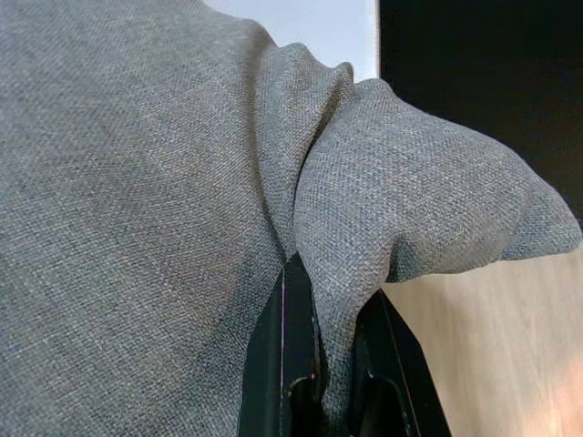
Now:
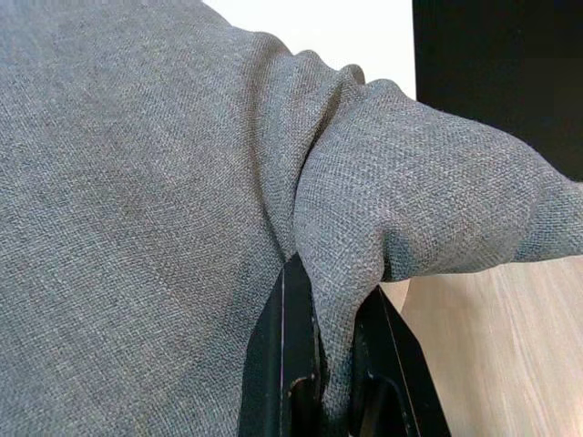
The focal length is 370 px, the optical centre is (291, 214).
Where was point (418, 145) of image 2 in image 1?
moved
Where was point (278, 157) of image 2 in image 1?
moved
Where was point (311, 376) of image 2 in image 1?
on the gripper
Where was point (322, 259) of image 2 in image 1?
moved
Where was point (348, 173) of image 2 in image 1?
moved
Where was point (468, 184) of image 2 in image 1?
moved
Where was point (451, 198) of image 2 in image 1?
moved
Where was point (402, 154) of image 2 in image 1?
moved
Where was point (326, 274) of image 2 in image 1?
moved
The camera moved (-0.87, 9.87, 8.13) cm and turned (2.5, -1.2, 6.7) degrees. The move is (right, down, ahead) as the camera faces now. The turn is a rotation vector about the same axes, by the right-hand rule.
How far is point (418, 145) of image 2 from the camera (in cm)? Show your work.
In image 1: it moved, so can't triangulate
Depth by eye ~ 8.9 cm
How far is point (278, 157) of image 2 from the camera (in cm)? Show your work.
In image 1: it moved, so can't triangulate
Depth by eye ~ 11.4 cm
